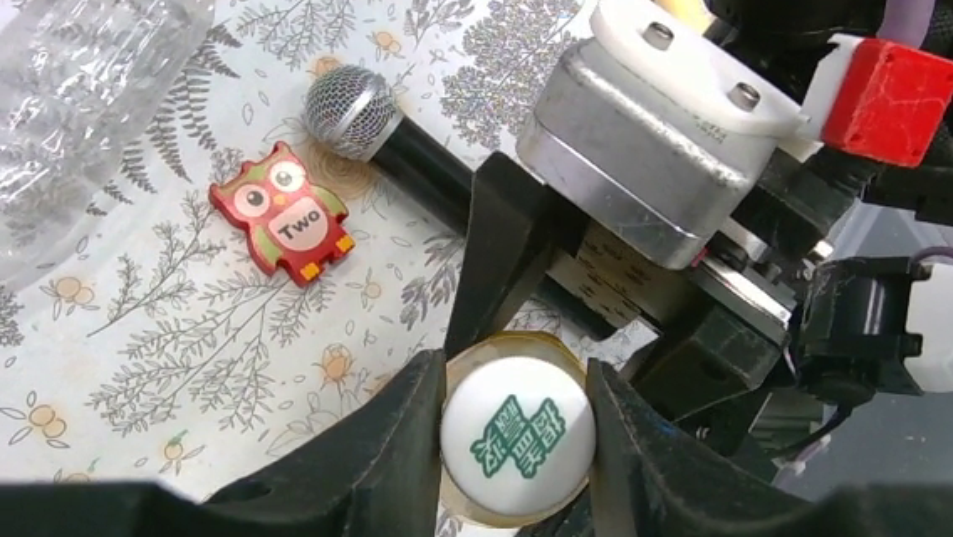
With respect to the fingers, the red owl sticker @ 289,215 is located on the left.
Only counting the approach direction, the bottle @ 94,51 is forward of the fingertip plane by 21 centimetres.
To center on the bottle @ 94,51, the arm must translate left.
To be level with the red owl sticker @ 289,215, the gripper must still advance 17 centimetres.
